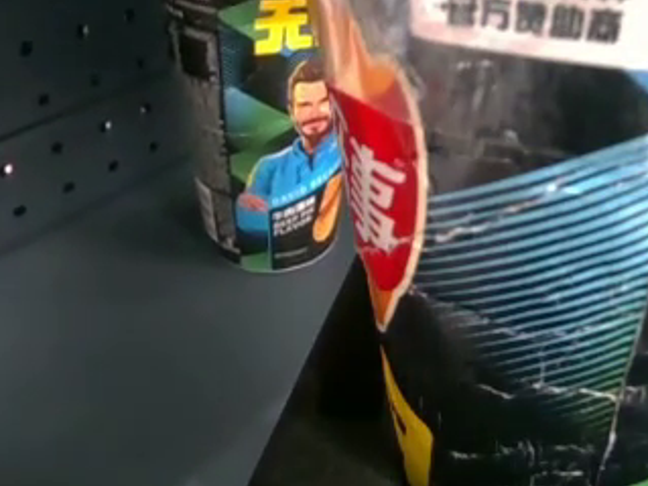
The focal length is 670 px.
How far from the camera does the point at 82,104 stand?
288 millimetres

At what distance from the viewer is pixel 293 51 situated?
0.224 meters

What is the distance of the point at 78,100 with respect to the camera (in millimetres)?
284

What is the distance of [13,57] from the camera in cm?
25.7

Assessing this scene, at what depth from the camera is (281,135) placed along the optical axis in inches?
9.59

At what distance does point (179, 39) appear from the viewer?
227 mm

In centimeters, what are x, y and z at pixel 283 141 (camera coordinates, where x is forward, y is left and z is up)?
(24.5, 1.3, 3.6)

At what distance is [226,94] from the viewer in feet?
0.762

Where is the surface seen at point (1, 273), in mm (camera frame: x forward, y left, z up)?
(298, 130, -13)

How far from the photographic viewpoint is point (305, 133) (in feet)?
0.810

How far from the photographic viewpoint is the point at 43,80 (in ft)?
0.884

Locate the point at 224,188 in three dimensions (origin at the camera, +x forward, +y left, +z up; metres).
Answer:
(0.263, 0.036, 0.021)
